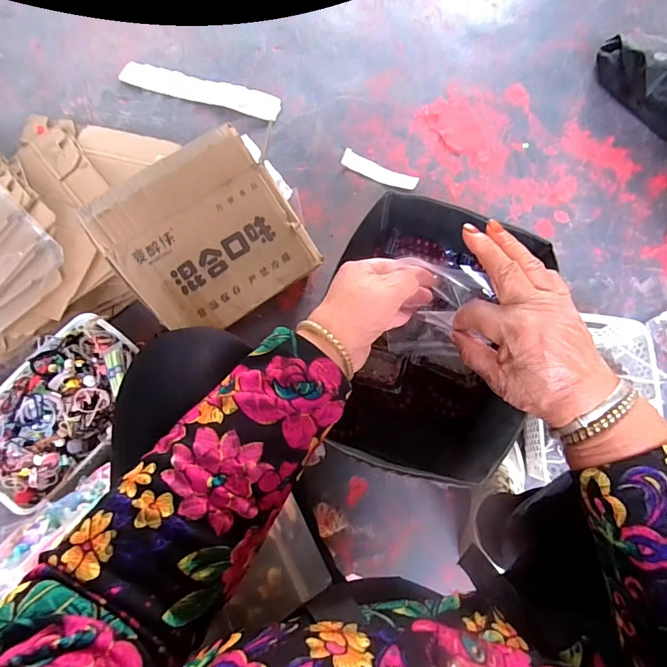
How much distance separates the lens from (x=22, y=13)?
106.4 cm

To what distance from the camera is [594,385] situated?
11.11 inches

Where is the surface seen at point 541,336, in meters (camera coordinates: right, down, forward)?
(0.139, 0.002, 0.281)

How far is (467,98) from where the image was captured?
0.991 metres

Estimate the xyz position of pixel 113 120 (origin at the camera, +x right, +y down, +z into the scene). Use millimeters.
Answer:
(-502, -485, 955)

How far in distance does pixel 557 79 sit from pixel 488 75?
0.545 feet

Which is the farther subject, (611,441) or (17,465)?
(17,465)

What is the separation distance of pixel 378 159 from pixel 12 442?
867 millimetres

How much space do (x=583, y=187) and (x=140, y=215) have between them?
904mm

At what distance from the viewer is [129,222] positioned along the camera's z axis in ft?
2.059

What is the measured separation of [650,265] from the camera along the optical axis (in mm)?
860

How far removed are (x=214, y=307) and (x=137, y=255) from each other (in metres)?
0.136

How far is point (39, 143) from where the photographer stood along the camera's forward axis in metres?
0.853

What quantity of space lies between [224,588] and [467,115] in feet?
3.450

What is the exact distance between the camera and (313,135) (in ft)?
3.124

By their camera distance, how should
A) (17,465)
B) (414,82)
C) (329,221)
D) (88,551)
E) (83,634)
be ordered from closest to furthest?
(83,634)
(88,551)
(17,465)
(329,221)
(414,82)

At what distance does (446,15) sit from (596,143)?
19.87 inches

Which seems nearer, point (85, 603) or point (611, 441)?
point (85, 603)

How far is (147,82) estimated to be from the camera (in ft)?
3.233

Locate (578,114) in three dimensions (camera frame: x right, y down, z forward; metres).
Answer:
(0.577, -0.516, 0.986)

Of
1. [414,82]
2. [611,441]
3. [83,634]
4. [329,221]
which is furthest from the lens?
[414,82]

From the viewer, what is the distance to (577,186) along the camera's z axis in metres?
0.923

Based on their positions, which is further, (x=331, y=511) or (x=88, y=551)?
(x=331, y=511)
